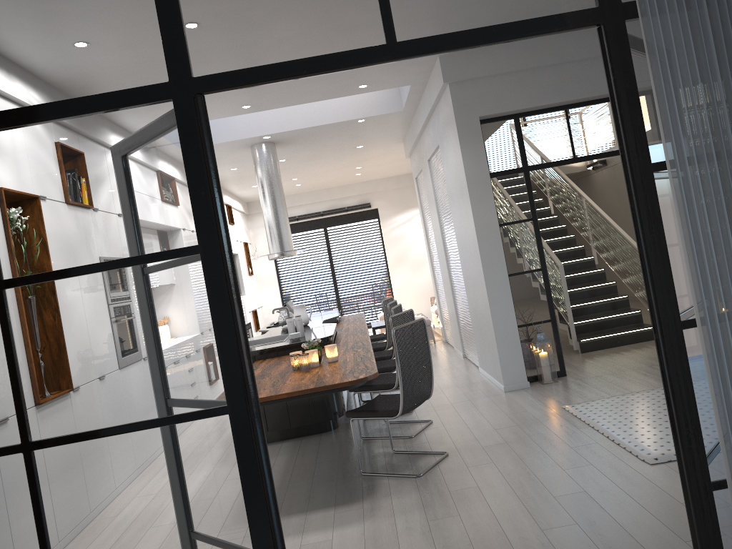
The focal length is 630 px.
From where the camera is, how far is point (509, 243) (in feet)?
21.0

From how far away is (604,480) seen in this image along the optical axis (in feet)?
12.0

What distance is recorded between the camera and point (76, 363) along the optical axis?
199 centimetres

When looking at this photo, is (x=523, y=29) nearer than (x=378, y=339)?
Yes

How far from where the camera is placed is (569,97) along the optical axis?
625 cm

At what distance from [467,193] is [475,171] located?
9.2 inches

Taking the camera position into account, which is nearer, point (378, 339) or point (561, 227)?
point (378, 339)

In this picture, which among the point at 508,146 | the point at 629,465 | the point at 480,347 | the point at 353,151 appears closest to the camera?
the point at 629,465

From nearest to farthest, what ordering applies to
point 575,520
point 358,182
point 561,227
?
point 575,520, point 561,227, point 358,182

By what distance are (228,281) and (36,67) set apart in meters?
0.91

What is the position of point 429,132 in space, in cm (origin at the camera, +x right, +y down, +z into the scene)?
(80, -157, 792)

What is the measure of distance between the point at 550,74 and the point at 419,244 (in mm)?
8496

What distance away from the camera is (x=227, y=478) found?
1.99m

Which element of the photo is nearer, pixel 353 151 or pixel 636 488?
pixel 636 488

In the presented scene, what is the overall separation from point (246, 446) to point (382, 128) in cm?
753

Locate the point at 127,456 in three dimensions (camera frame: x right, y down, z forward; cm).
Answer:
(-75, 62, 199)

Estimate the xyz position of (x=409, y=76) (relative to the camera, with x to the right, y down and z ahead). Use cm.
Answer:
(46, -192, 670)

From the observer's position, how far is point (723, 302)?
1.76 m

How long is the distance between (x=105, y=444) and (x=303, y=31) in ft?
4.74

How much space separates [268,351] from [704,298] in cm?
446

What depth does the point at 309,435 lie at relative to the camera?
588cm

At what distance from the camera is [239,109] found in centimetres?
680

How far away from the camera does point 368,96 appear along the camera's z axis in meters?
8.21
